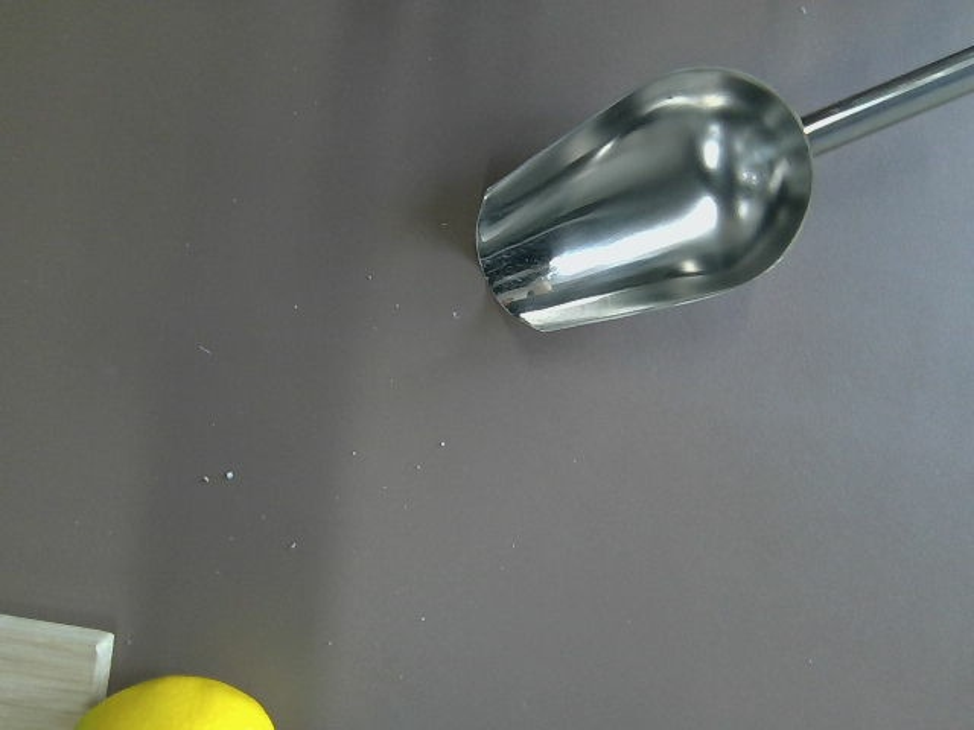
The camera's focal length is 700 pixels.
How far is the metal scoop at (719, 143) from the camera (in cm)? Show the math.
True span ≈ 9.2 cm
Opposite edges: (686, 70), (774, 262)
Apparent span = √((774 − 686)² + (262 − 70)²) = 211 px
Depth = focal length × true span / apparent span = 700 × 9.2 / 211 = 30.5 cm
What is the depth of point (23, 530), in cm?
33.3
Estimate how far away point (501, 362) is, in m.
0.342
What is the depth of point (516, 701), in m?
0.351
